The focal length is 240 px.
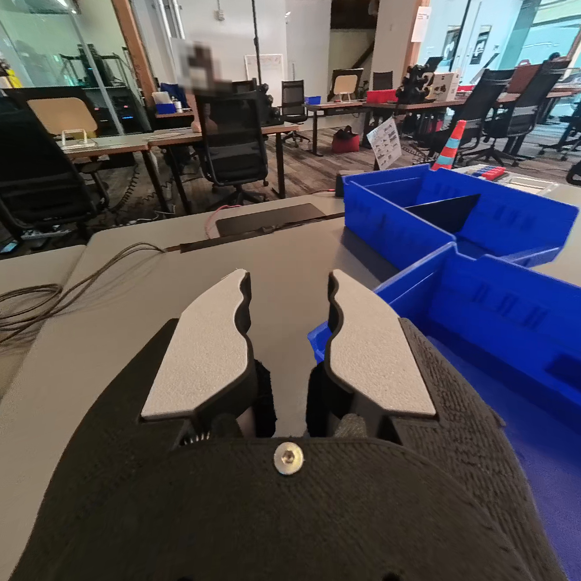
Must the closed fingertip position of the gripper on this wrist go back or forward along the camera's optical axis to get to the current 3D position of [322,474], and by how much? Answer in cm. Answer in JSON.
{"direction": "back", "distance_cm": 9.7}

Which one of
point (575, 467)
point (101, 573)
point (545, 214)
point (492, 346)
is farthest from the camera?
point (545, 214)

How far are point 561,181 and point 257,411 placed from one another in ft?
13.78

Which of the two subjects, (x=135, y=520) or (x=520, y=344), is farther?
(x=520, y=344)

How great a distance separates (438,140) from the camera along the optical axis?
2704mm

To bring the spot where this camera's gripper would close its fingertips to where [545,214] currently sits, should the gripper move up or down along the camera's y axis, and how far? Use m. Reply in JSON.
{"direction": "up", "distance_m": 0.103}

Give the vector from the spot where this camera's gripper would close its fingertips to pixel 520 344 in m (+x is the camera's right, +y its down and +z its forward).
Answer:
(0.237, 0.065, 0.106)

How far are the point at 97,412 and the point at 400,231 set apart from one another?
15.50 inches

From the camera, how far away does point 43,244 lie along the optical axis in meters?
2.07

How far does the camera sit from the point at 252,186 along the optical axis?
3.12 meters

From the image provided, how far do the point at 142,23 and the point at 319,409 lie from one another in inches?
265.66

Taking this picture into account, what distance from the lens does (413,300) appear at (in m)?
0.27

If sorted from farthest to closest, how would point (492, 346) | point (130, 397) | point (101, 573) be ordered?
point (492, 346) > point (130, 397) > point (101, 573)

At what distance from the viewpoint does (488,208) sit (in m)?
0.43

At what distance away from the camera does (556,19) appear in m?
4.34

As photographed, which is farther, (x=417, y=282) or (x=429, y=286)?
(x=429, y=286)

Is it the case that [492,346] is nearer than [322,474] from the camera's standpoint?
No

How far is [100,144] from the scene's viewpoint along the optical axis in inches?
74.96

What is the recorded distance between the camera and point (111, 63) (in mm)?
4564

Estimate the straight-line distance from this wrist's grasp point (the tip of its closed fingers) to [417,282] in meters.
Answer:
0.18

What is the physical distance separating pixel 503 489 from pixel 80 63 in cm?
708.2

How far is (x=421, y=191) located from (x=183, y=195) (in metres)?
2.36

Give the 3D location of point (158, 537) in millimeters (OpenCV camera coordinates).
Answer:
(-22, 40, 40)

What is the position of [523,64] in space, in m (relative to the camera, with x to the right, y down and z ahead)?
(2.953, -2.861, 3.088)

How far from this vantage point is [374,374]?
71 millimetres

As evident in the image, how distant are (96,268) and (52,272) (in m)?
0.13

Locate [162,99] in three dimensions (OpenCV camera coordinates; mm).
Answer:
(-1580, -2362, 3013)
